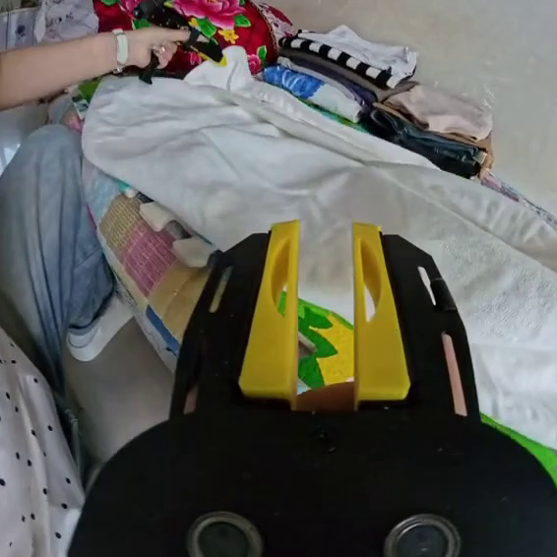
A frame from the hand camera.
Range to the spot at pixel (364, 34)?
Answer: about 34.3 inches
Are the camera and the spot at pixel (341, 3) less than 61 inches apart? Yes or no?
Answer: yes
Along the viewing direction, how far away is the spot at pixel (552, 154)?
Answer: about 26.0 inches
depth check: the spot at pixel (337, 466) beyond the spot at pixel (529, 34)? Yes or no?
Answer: no
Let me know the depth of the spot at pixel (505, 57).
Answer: about 22.9 inches
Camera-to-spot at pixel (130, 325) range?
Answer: about 34.5 inches
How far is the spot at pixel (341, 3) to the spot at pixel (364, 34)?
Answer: about 8.0 inches
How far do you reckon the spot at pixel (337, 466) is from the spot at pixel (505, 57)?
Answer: about 51.0 inches
